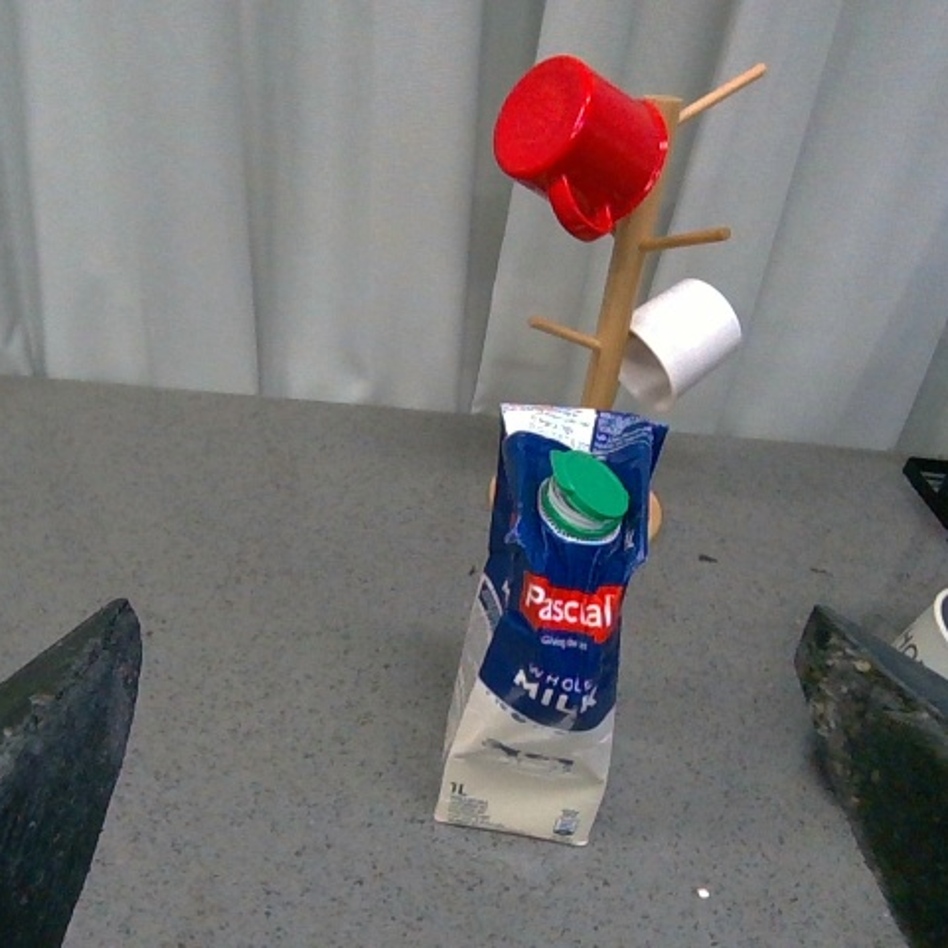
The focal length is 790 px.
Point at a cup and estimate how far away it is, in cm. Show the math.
Position in the image: (585, 143)
Edges: (518, 81), (643, 199)
Apparent size = √((643 − 518)² + (199 − 81)²) = 172 px
Actual size ≈ 9.3 cm
Distance = focal length × actual size ÷ apparent size = 790 × 9.3 ÷ 172 = 42.7 cm
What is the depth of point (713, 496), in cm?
63.3
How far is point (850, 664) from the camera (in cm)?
8.9
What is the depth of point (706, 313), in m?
0.519
